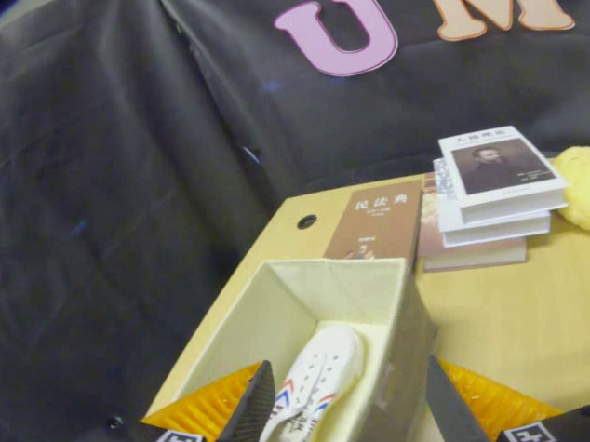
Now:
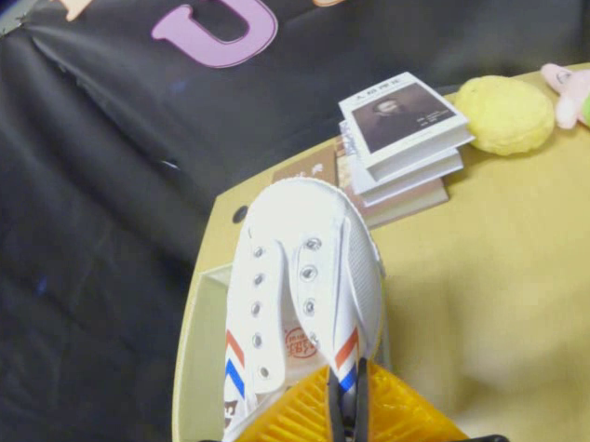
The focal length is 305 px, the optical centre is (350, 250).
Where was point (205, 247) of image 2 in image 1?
[260, 242]
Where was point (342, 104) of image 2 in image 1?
[442, 142]
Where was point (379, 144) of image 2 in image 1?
[476, 188]
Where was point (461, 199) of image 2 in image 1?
[536, 264]
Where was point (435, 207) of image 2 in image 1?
[512, 265]
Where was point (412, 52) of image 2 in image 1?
[519, 106]
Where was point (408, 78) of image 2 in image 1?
[512, 132]
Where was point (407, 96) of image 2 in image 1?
[509, 149]
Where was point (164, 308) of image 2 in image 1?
[194, 288]
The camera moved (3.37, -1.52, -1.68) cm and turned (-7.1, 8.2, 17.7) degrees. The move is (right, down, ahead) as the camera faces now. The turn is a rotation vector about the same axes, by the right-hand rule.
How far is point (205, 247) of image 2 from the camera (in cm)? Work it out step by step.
Same point in image 1: (260, 242)
Lens distortion: too large to triangulate
Estimated depth ≈ 74.1 cm
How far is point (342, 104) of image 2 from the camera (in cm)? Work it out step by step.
Same point in image 1: (442, 142)
Lens distortion: too large to triangulate
Estimated depth ≈ 56.8 cm
